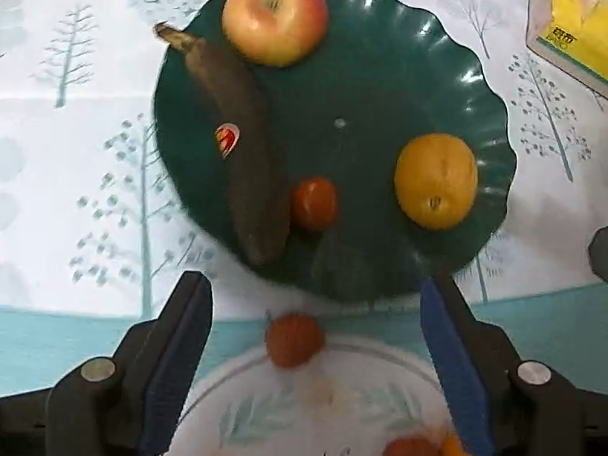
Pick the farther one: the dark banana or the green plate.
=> The green plate.
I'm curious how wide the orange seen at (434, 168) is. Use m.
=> 0.049 meters.
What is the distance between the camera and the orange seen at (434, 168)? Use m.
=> 0.248 meters.
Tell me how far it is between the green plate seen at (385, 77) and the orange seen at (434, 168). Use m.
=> 0.104 meters.
